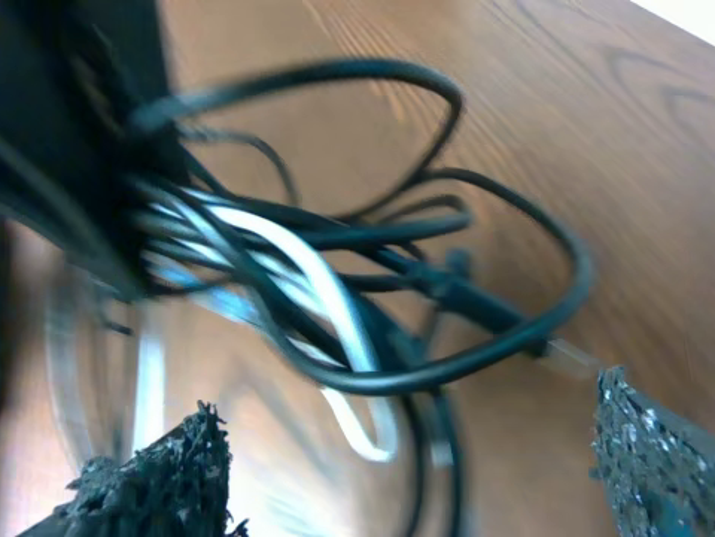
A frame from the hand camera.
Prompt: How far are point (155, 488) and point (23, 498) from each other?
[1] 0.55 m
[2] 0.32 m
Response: [2]

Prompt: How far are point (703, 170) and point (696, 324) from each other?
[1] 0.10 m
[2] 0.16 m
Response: [2]

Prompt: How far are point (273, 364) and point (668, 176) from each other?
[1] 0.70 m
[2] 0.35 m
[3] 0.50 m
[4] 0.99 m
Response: [2]

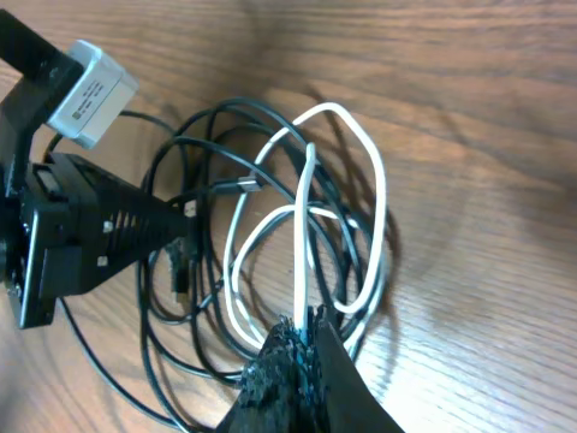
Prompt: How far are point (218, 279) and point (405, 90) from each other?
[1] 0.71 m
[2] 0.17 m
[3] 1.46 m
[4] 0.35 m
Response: [2]

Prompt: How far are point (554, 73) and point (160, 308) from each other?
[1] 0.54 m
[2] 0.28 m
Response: [2]

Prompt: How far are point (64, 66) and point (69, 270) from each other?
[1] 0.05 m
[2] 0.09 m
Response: [2]

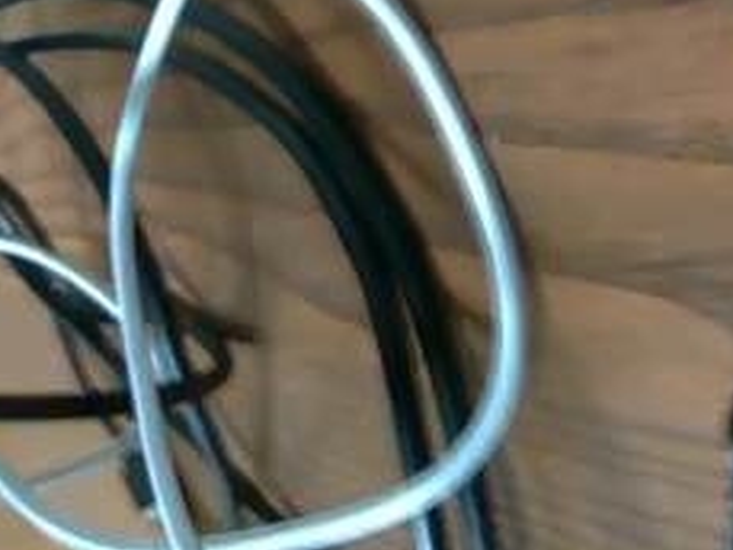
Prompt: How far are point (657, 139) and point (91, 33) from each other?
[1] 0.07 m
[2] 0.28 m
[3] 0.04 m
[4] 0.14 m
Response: [4]

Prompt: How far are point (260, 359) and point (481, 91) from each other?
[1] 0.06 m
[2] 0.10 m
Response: [2]

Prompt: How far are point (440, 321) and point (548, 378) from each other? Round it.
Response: 0.02 m.

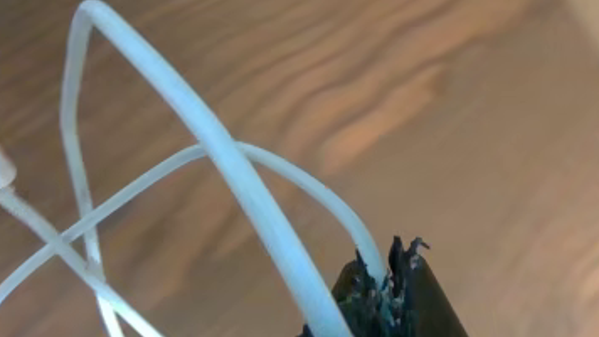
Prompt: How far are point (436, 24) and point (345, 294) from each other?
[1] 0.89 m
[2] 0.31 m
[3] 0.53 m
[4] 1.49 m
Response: [2]

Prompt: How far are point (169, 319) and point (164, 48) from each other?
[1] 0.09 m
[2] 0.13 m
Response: [2]

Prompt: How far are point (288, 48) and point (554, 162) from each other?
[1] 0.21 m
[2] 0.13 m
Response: [1]

